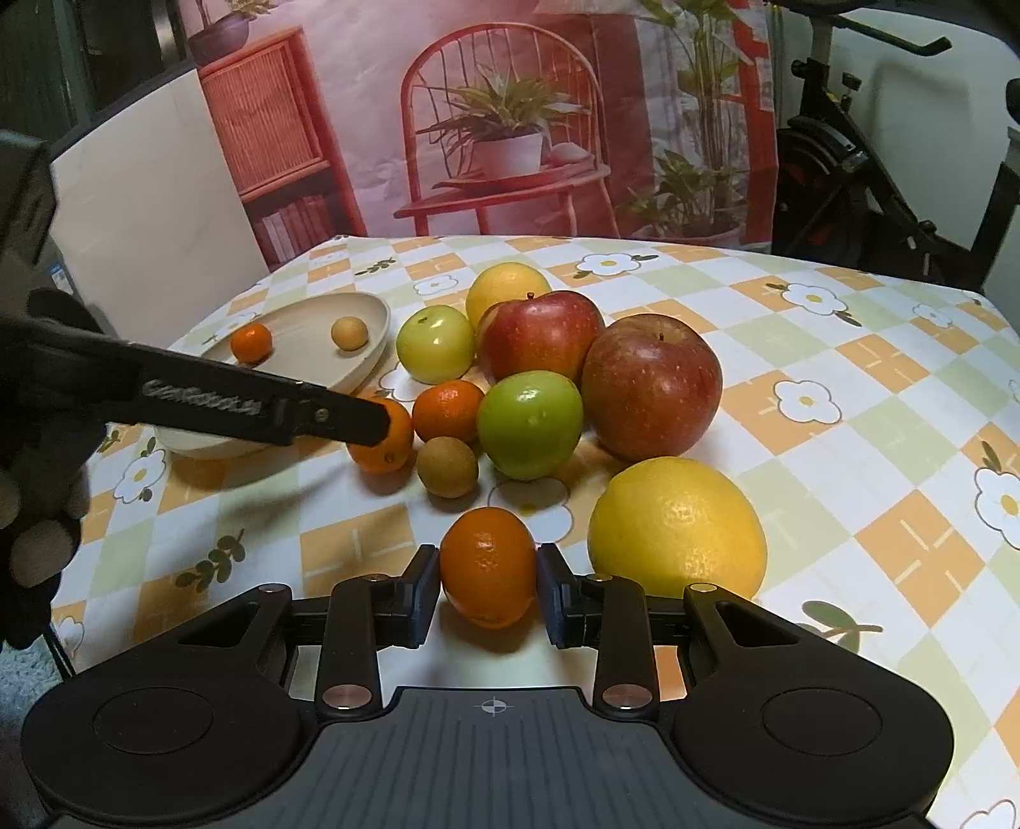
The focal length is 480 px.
If the screen darkens row by row starting at the top, which of the big red apple at (649,378) or the small orange at (486,553) goes dark first? the big red apple
After a horizontal flip of the image, would the small orange at (486,553) sit on the right side of the big red apple at (649,378)? yes
Rotate the picture 90 degrees clockwise. Does the small orange at (486,553) end up above or below the big yellow fruit at (670,522)? above
When painting this scene from back to front, would the green apple at (533,412) be painted before the big yellow fruit at (670,522)? yes
